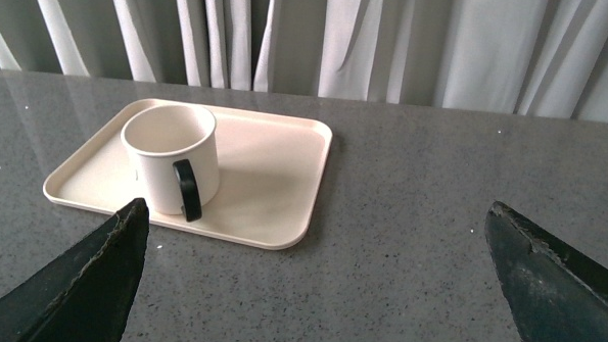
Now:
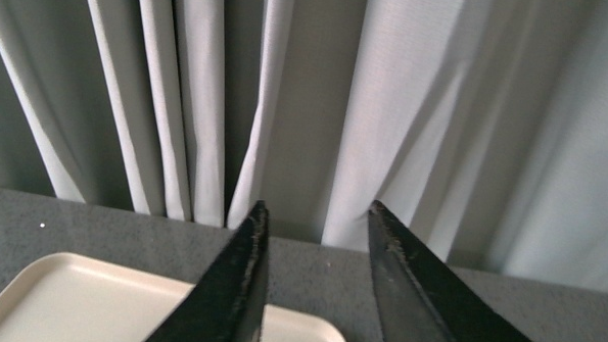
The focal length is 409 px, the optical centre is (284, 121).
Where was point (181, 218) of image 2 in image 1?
[221, 86]
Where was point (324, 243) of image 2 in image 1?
[319, 97]
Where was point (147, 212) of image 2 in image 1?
[198, 84]
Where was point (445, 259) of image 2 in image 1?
[399, 100]
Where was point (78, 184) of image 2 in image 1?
[151, 65]
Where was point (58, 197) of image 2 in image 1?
[135, 79]
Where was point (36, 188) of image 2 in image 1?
[118, 75]
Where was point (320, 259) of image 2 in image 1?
[315, 102]
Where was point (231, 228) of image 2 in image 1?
[256, 90]
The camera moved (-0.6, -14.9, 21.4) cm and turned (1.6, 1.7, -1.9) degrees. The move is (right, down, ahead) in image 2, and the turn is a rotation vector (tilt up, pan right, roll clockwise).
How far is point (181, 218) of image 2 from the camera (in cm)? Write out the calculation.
Same point in image 1: (221, 86)
Lens distortion: small
Without the rotation = (221, 86) rotated by (-1.6, -1.7, 1.9) degrees = (210, 95)
Disparity in y = 95 - 218 = -123 px
Pixels from centre = 95 - 121 = -26 px
Depth = (focal length * move down - pixels from centre * move ahead) / disparity = (409 * (-14.9) - (-26) * 21.4) / (-123) = (-6094.1 - (-556.4)) / (-123) = -5537.7 / (-123) = 45.0 cm
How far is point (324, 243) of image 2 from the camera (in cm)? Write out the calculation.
Same point in image 1: (319, 97)
Lens distortion: small
Without the rotation = (319, 97) rotated by (-1.6, -1.7, 1.9) degrees = (307, 109)
Disparity in y = 109 - 243 = -134 px
Pixels from centre = 109 - 121 = -12 px
Depth = (focal length * move down - pixels from centre * move ahead) / disparity = (409 * (-14.9) - (-12) * 21.4) / (-134) = (-6094.1 - (-256.8)) / (-134) = -5837.3 / (-134) = 43.6 cm
